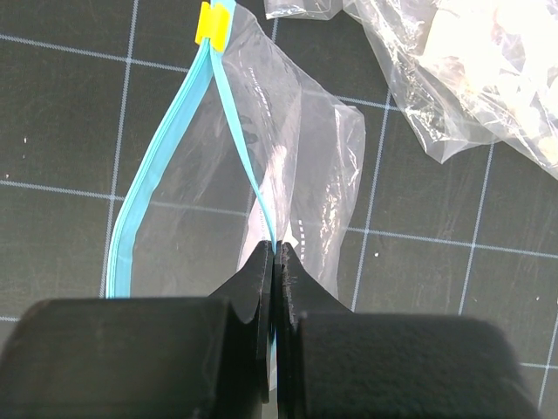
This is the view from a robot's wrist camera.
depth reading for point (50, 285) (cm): 27.1
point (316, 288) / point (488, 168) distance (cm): 28.5
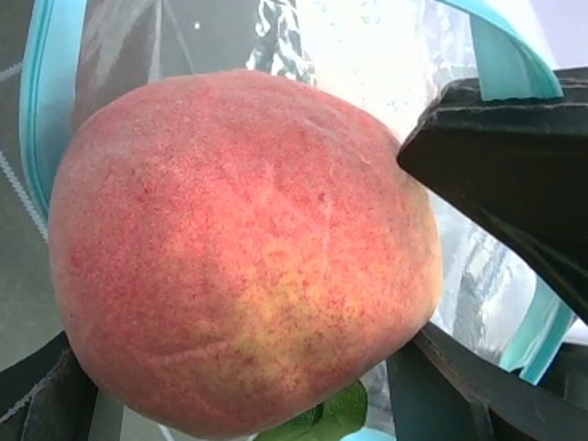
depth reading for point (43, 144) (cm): 11.6
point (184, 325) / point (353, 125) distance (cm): 4.6
